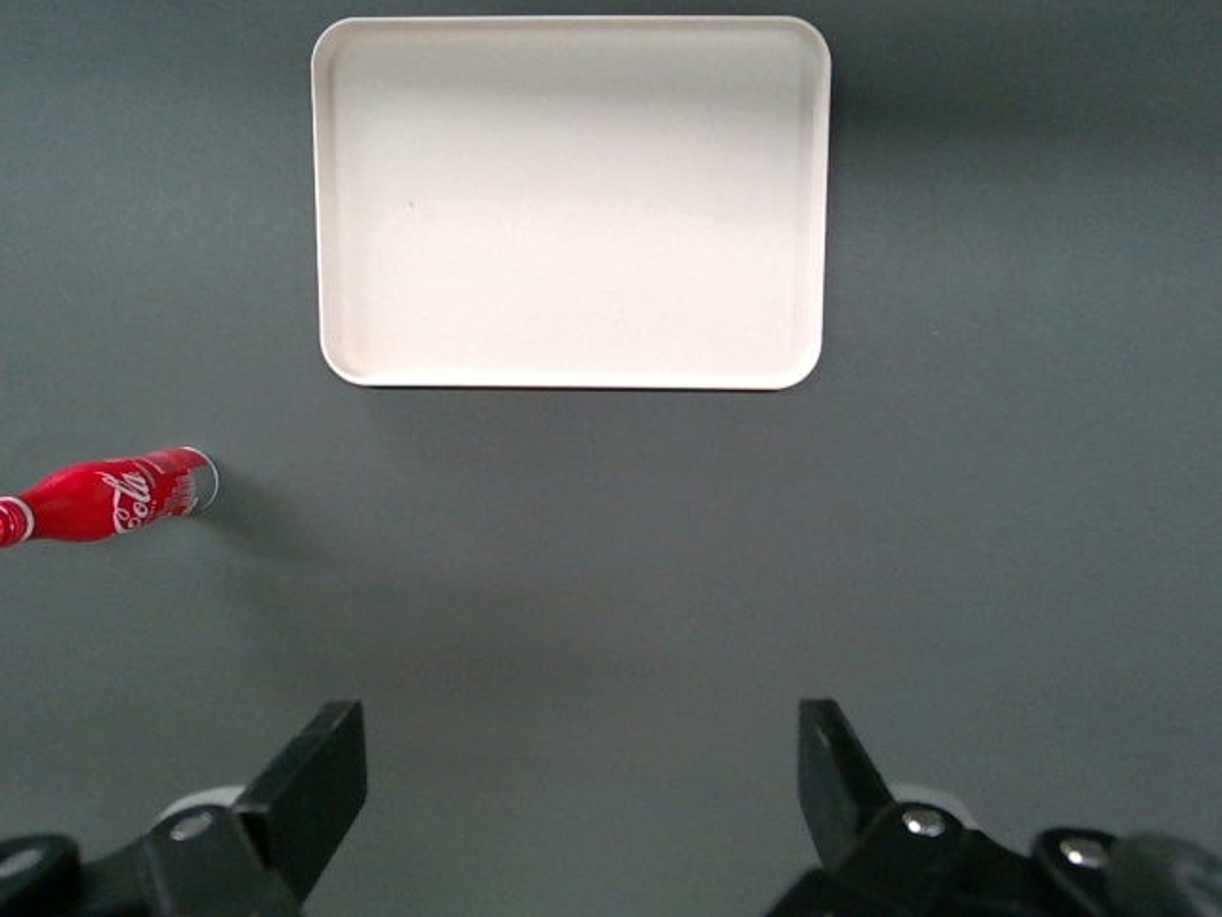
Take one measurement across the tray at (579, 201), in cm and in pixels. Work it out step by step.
Real size ≈ 37.4 cm
Edges: (317, 203), (823, 203)
Apparent size = 823 - 317 = 506 px
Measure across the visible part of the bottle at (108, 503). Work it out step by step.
Real size ≈ 4.4 cm
Edges: (101, 462), (113, 533)
Apparent size = sqrt((113 - 101)^2 + (533 - 462)^2) = 72 px
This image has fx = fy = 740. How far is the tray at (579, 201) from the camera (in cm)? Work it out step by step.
Distance from the camera = focal length * real size / apparent size = 740 * 37.4 / 506 = 54.7 cm
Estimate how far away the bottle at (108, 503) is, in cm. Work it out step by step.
Distance from the camera = focal length * real size / apparent size = 740 * 4.4 / 72 = 45.2 cm
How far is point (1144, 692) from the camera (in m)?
0.57
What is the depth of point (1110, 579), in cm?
56.2
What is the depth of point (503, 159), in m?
0.54
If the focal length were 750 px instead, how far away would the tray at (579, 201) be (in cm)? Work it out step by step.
Distance from the camera = focal length * real size / apparent size = 750 * 37.4 / 506 = 55.4 cm
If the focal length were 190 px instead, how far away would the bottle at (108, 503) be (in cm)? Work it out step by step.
Distance from the camera = focal length * real size / apparent size = 190 * 4.4 / 72 = 11.6 cm
